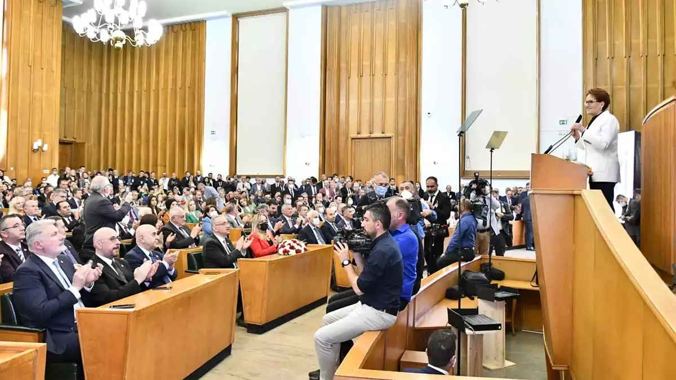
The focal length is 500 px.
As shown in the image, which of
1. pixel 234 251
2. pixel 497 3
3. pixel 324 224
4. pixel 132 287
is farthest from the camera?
pixel 497 3

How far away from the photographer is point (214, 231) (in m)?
4.80

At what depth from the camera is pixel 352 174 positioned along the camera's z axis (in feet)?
48.5

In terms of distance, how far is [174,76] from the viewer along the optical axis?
16.9m

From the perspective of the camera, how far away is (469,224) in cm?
556

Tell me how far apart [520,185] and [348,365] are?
11.4 metres

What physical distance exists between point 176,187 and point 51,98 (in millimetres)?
5707

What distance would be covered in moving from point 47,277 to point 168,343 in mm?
802

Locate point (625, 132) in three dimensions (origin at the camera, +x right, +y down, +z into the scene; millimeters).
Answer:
(6628, -1337, 11633)

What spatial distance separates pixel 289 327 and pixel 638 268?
12.4 feet

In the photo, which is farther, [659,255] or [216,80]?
[216,80]

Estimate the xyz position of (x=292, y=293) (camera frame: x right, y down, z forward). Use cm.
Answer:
(-47, 107, 521)

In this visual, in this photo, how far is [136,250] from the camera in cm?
381

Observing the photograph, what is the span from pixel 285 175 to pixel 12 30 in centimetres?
802

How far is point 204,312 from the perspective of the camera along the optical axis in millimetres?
3629

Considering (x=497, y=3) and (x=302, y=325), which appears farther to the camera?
(x=497, y=3)

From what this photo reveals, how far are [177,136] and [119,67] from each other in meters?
3.56

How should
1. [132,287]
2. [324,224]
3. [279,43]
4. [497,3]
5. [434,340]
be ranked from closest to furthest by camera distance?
[434,340] → [132,287] → [324,224] → [497,3] → [279,43]

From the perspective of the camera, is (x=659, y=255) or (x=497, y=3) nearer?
(x=659, y=255)

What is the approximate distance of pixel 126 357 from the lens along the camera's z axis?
2.76 m

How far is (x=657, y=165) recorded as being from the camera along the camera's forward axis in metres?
2.94

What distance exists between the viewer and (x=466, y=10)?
516 inches

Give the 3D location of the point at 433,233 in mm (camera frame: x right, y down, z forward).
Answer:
(978, 444, 5172)
